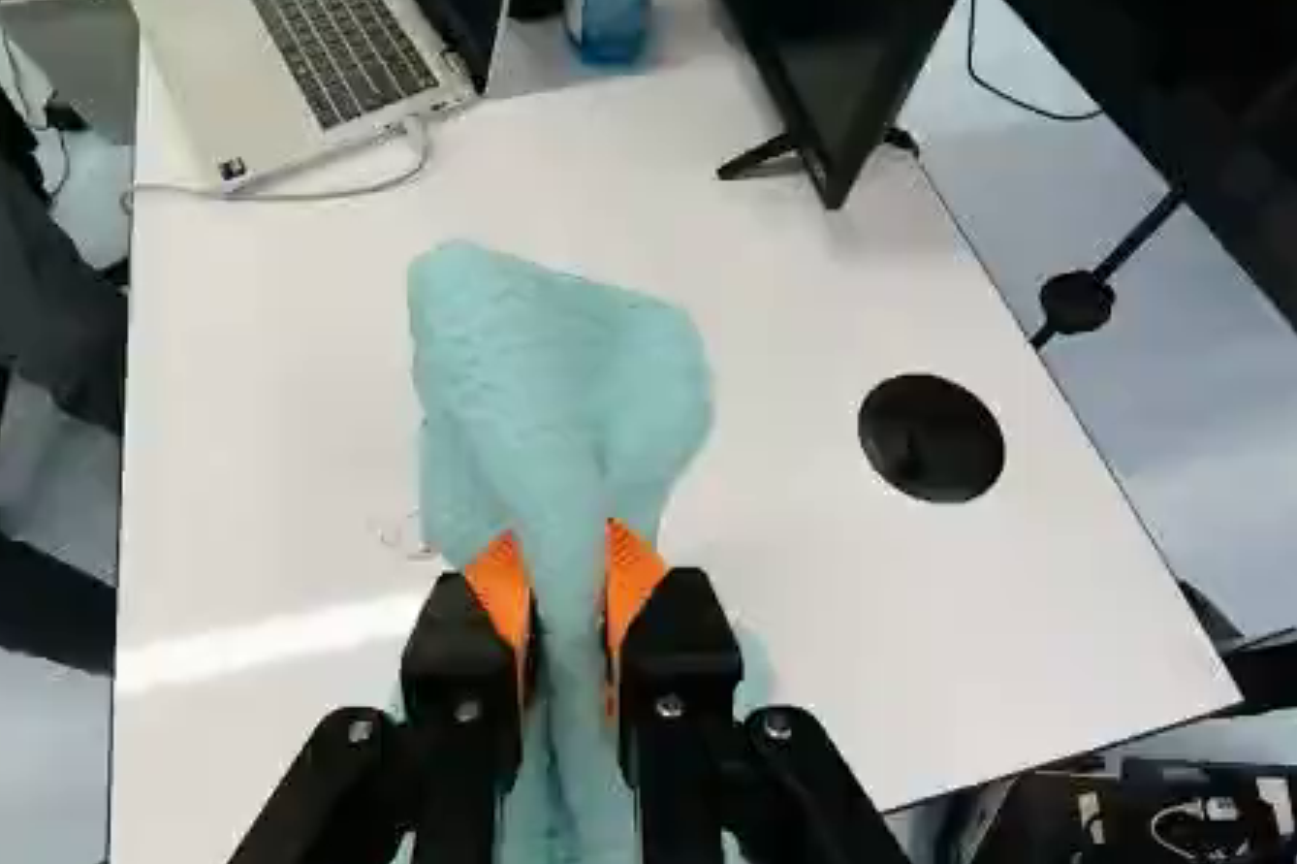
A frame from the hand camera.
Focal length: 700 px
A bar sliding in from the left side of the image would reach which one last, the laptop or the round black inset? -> the round black inset
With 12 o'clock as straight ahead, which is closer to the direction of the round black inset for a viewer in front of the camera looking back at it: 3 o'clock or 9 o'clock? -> 9 o'clock
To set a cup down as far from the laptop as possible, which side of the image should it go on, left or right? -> right
